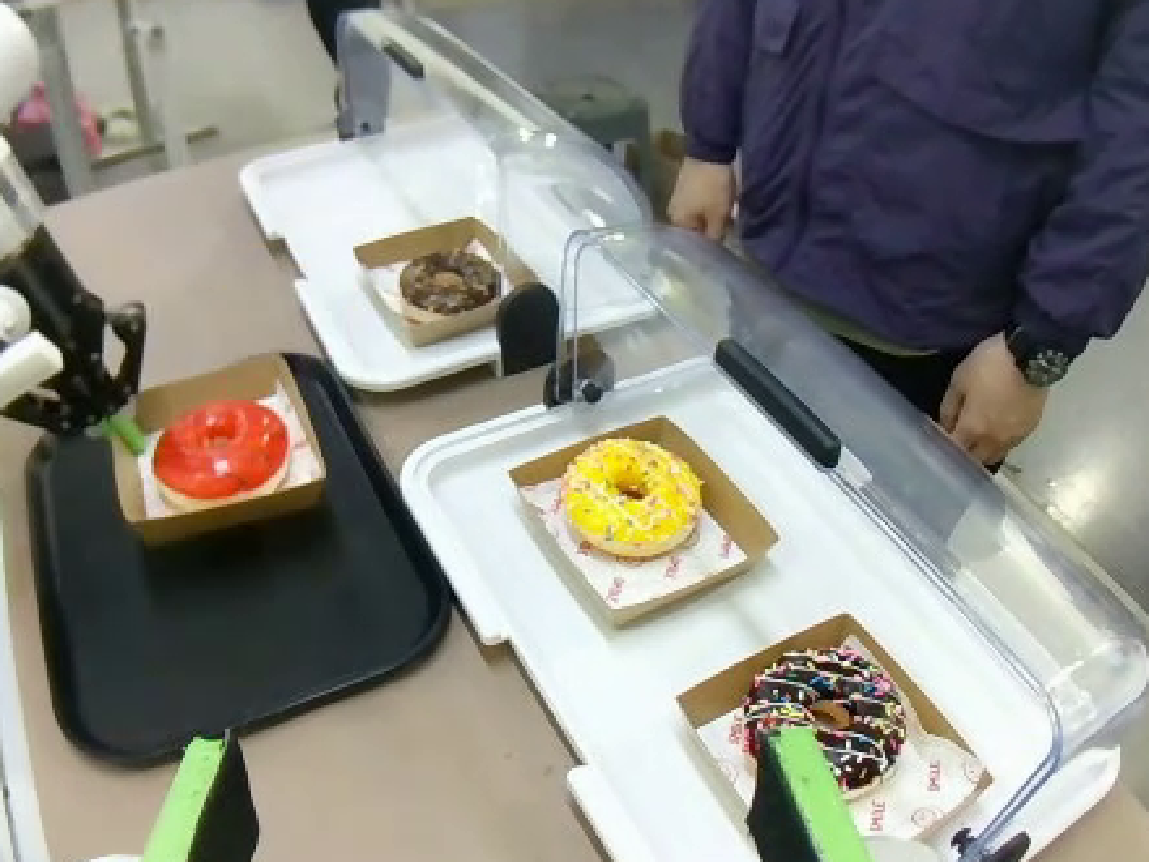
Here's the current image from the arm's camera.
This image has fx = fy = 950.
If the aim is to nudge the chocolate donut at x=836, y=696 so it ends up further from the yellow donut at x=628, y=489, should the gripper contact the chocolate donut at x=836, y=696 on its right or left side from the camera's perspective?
Left.
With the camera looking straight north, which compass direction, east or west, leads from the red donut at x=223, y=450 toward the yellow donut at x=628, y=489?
East.
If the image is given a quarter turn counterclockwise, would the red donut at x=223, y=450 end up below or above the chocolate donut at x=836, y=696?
Below.
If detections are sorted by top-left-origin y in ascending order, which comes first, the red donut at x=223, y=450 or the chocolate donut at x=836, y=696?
The red donut.
